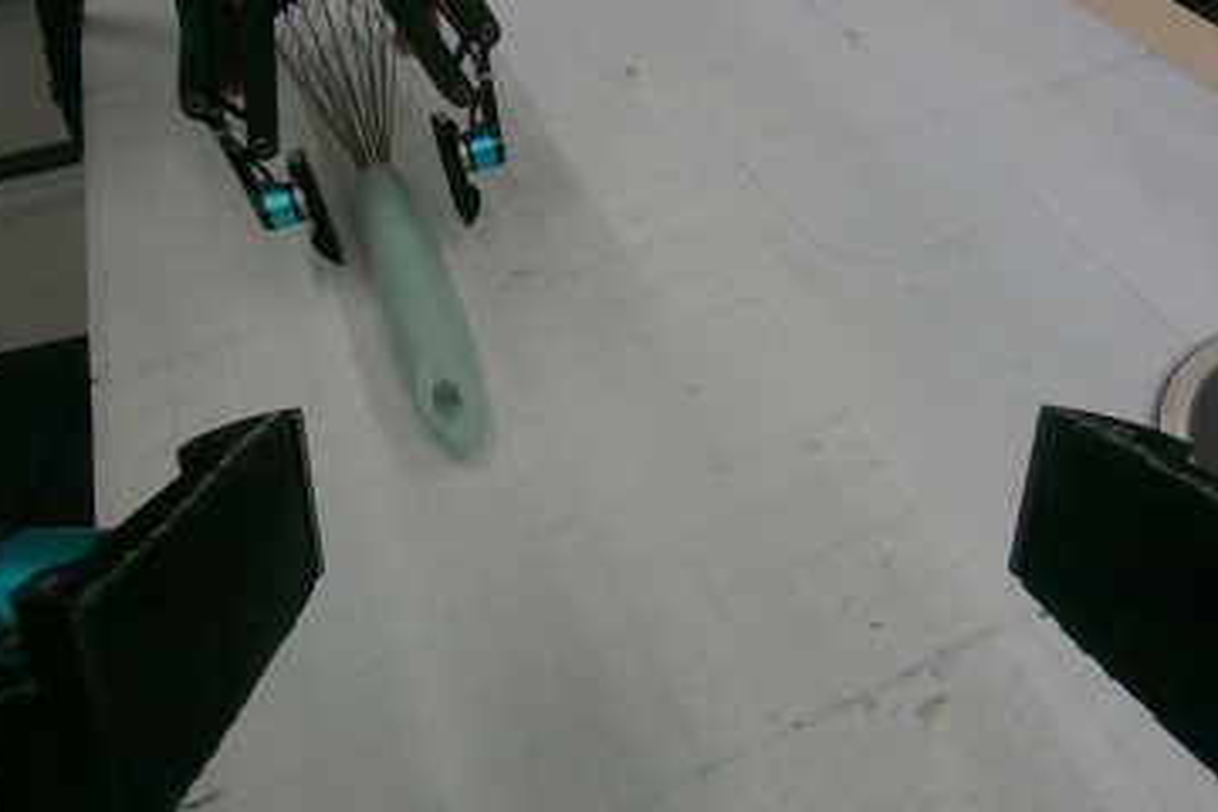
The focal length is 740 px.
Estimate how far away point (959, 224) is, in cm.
30.1
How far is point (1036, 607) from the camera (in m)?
0.211
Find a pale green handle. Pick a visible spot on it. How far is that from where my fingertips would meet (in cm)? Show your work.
Where the fingertips would meet: pixel (643, 448), depth ≈ 11.2 cm
Pale green handle: pixel (427, 329), depth ≈ 25.1 cm
Forward = object depth - fingertip depth = 25.1 - 11.2 = 13.9 cm
Right of the fingertips ≈ -6.2 cm
Down from the fingertips ≈ -3.2 cm
Straight-line distance = √(forward² + right² + down²) = √(13.9² + (-6.2)² + (-3.2)²) = 15.6 cm
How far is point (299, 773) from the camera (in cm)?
19.2
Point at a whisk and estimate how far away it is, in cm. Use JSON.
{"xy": [333, 42], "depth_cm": 38.7}
